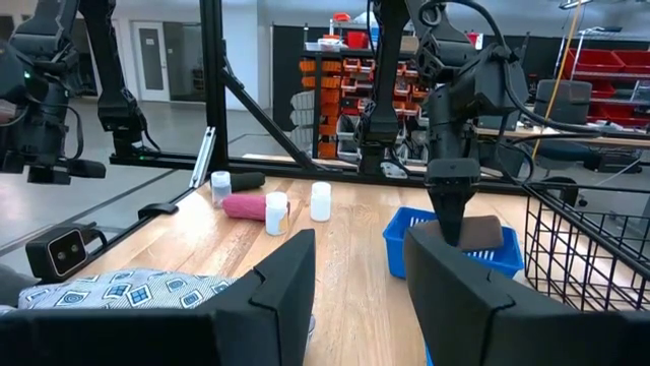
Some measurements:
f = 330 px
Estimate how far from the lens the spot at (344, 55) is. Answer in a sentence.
The estimated depth of the spot at (344, 55) from the camera is 226.8 centimeters.
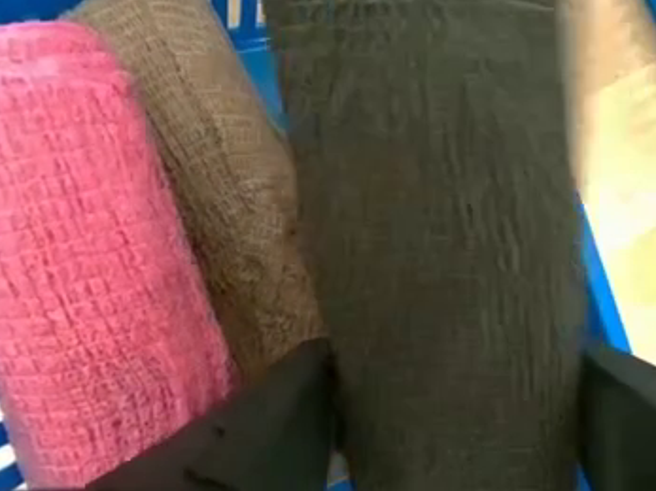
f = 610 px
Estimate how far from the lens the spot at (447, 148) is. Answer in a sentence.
The estimated depth of the spot at (447, 148) from the camera is 7.8 centimeters.
